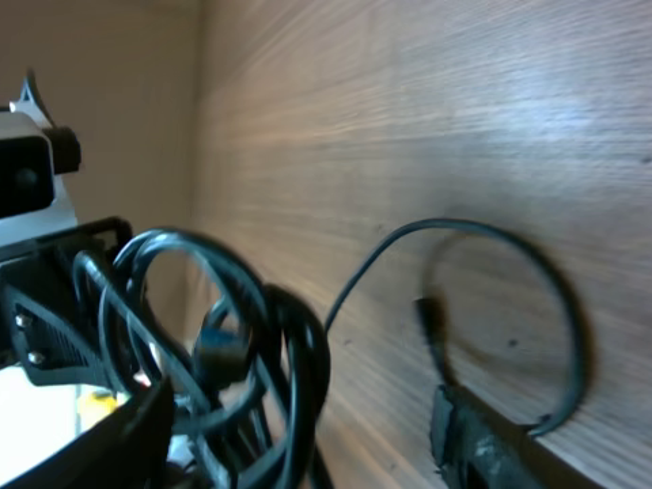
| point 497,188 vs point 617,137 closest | Point 617,137. |
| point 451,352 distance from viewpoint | 270 mm. |
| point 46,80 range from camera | 760 mm. |
